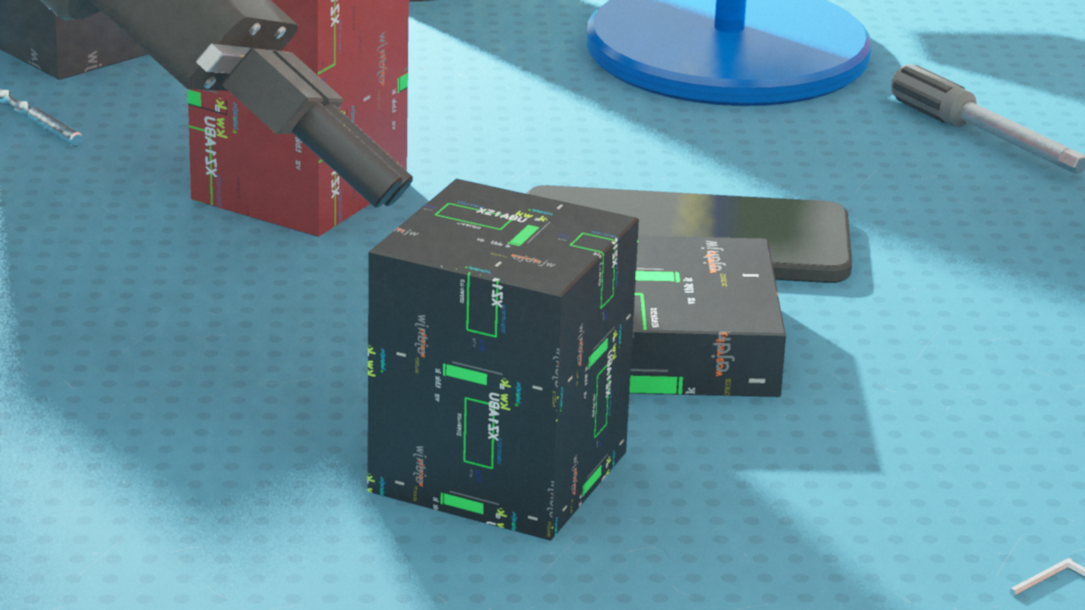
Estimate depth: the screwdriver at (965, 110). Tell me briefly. Around 1288mm.
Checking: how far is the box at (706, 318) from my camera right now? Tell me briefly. I'd say 1051mm.
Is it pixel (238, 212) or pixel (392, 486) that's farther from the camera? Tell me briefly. Pixel (238, 212) is more distant.
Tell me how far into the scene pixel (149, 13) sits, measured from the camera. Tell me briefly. About 954mm.
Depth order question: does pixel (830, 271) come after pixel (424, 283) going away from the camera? Yes
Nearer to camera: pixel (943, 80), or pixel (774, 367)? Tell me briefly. It's pixel (774, 367).
